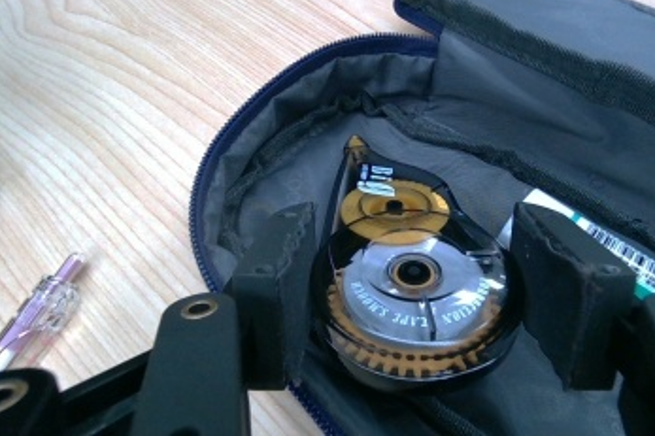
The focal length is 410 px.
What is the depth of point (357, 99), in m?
0.170
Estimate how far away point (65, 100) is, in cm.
20.7
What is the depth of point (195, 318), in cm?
6.5
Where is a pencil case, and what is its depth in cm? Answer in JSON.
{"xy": [569, 100], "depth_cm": 13.5}
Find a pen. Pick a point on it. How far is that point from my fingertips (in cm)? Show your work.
Where the fingertips would meet: at (412, 240), depth: about 11.2 cm
Pen: at (27, 336), depth: about 14.6 cm
Ahead = object depth - fingertip depth = 14.6 - 11.2 = 3.4 cm
Right of the fingertips: about -13.6 cm
Down from the fingertips: about 3.7 cm
Total distance = sqrt(ahead^2 + right^2 + down^2) = sqrt(3.4^2 + (-13.6)^2 + 3.7^2) = 14.5 cm
